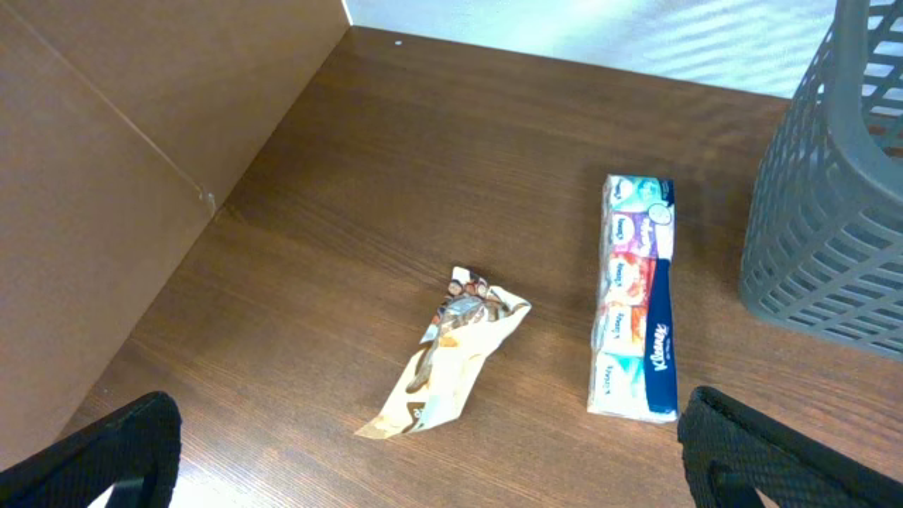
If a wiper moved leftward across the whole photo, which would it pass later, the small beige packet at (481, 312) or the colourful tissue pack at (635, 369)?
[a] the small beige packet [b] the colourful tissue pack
[a] the small beige packet

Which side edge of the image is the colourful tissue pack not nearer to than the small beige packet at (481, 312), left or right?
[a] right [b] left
[b] left

